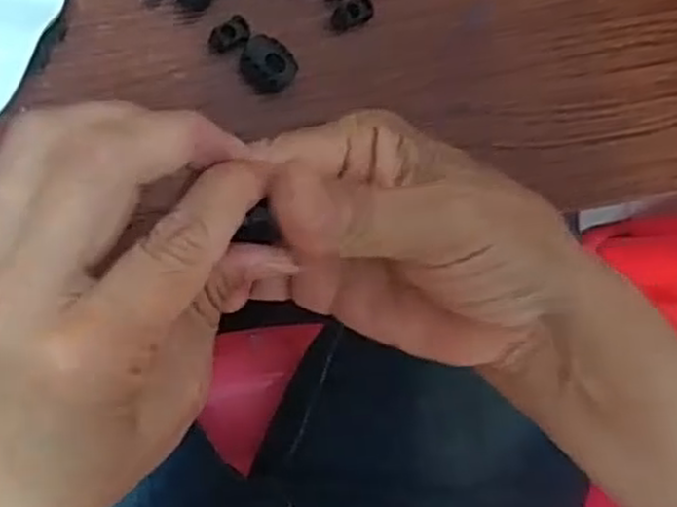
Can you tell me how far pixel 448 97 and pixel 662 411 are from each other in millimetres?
139

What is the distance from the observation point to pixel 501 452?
0.447m

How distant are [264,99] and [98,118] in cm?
12.8

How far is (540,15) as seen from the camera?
34.7 cm

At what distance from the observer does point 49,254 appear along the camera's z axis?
17.6cm

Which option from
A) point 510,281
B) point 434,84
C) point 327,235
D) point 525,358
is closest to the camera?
point 327,235

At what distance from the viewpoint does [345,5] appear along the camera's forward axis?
0.315m

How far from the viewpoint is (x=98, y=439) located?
0.634ft

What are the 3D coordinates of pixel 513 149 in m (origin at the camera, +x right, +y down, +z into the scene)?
(0.067, -0.042, 0.332)

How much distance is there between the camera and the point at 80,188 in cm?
18.0

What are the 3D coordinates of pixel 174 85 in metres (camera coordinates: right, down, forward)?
(-0.065, -0.067, 0.301)

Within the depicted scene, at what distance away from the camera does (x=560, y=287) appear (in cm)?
25.0

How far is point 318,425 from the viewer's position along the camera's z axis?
475 millimetres

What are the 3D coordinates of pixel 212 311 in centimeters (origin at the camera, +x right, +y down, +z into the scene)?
(-3.6, 1.6, 21.5)

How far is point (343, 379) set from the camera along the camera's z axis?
47.3 cm

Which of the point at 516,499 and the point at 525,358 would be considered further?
the point at 516,499

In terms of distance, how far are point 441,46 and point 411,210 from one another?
0.452 ft

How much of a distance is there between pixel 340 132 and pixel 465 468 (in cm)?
26.8

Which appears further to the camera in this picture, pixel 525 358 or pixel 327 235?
pixel 525 358

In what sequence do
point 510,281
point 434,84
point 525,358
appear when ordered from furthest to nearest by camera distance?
1. point 434,84
2. point 525,358
3. point 510,281

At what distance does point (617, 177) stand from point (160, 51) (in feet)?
0.634
